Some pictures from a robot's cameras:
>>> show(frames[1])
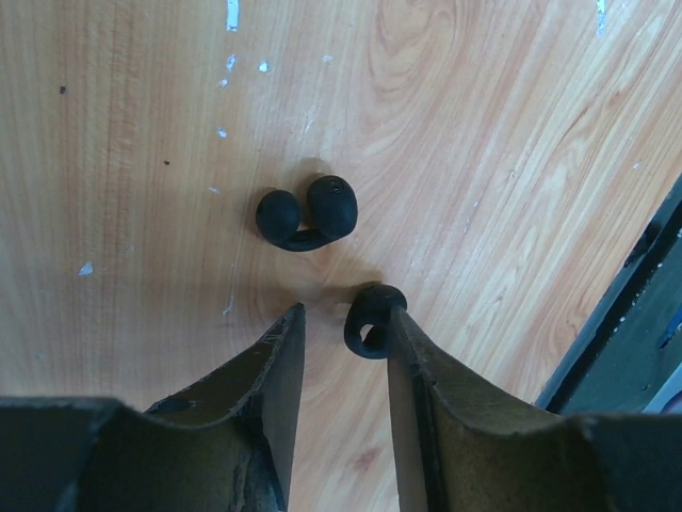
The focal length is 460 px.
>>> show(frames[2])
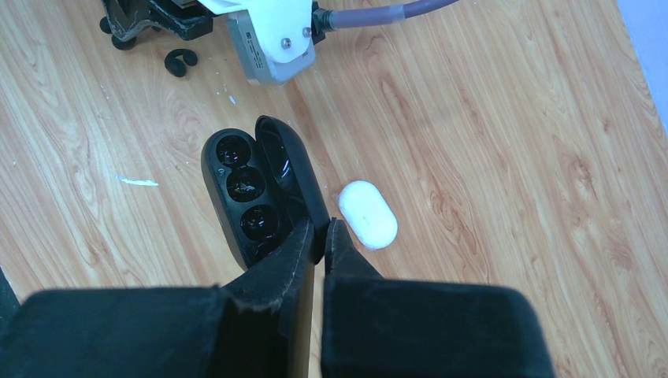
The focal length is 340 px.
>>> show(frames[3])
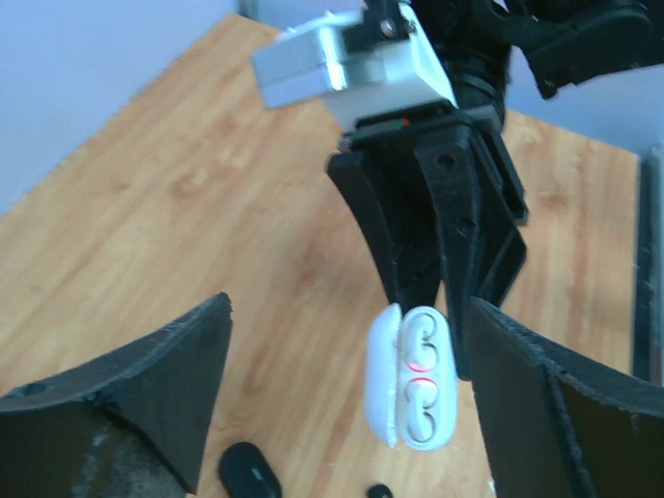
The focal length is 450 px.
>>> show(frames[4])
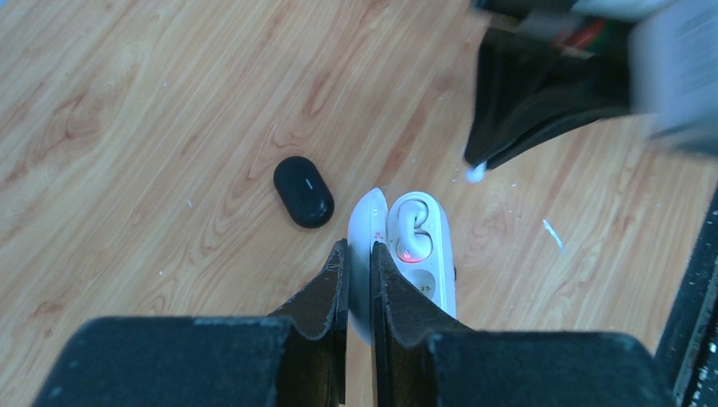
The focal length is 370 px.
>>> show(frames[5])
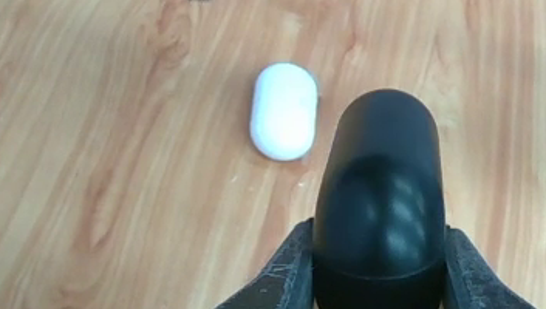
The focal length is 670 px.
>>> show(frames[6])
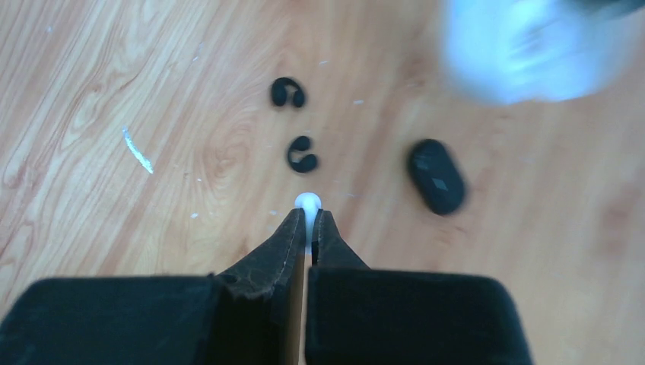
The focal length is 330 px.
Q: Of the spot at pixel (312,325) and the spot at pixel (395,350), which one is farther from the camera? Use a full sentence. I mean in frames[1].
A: In terms of distance to the camera, between the spot at pixel (395,350) and the spot at pixel (312,325) the larger belongs to the spot at pixel (312,325).
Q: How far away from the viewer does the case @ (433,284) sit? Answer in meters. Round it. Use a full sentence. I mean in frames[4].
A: The distance between the lens and the case @ (433,284) is 0.15 m.
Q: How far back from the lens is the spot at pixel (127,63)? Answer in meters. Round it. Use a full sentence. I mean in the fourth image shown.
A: The camera is separated from the spot at pixel (127,63) by 0.36 m.
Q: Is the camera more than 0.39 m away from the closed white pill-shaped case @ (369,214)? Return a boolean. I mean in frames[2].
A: false
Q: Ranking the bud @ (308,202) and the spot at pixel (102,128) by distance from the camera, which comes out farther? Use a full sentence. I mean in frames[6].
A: Of the pair the bud @ (308,202) and the spot at pixel (102,128), the one farther out is the spot at pixel (102,128).
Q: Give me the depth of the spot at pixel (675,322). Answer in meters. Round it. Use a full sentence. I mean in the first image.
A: In camera coordinates, the spot at pixel (675,322) has a depth of 0.30 m.
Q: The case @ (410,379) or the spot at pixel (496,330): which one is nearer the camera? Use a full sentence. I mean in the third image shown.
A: Checking the case @ (410,379) against the spot at pixel (496,330), the one with less depth is the spot at pixel (496,330).
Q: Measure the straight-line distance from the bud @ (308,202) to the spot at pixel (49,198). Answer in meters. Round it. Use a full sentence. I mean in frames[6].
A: From the bud @ (308,202) to the spot at pixel (49,198) it is 0.17 m.
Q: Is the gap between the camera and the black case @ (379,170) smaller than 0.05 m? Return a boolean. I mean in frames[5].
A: false
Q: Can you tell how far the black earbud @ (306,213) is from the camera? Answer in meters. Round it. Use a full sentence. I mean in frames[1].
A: Seen from the camera, the black earbud @ (306,213) lies at a depth of 0.13 m.
